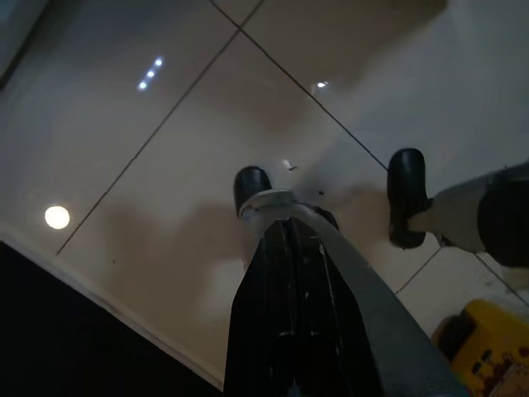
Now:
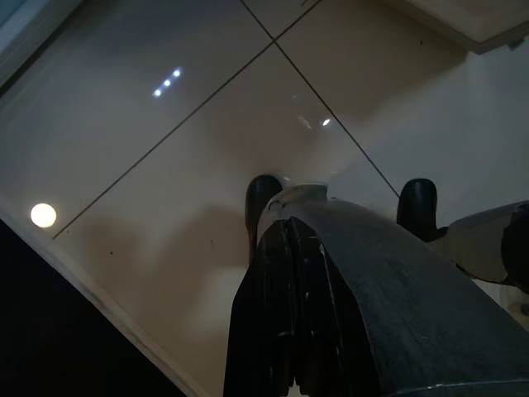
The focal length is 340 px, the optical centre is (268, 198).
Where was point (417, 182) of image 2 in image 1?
[404, 152]
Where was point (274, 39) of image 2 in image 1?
[239, 26]
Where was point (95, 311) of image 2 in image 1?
[108, 315]
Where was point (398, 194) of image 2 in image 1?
[386, 167]
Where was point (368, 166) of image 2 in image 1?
[352, 143]
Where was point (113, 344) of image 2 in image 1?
[130, 343]
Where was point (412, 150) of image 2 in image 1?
[396, 120]
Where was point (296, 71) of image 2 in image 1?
[267, 56]
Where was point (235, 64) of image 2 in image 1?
[204, 59]
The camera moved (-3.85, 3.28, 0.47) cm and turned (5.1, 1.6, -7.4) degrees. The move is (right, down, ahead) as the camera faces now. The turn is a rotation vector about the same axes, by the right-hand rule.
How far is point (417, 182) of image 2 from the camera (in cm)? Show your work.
In image 1: (404, 152)
Lens distortion: small
Without the rotation = (404, 152) rotated by (-5.1, -1.6, 7.4) degrees = (395, 200)
Shift in x = 395 - 417 = -22 px
Pixels from centre = 395 - 268 = 127 px
Depth = (focal length * move right - pixels from centre * move ahead) / shift = (340 * (-3.85) - 127 * 0.47) / (-22) = (-1309 - 59.69) / (-22) = -1368.69 / (-22) = 62.2 cm
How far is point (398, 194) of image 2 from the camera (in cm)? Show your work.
In image 1: (386, 167)
Lens distortion: small
Without the rotation = (386, 167) rotated by (-5.1, -1.6, 7.4) degrees = (376, 212)
Shift in x = 376 - 398 = -22 px
Pixels from centre = 376 - 268 = 108 px
Depth = (focal length * move right - pixels from centre * move ahead) / shift = (340 * (-3.85) - 108 * 0.47) / (-22) = (-1309 - 50.76) / (-22) = -1359.76 / (-22) = 61.8 cm
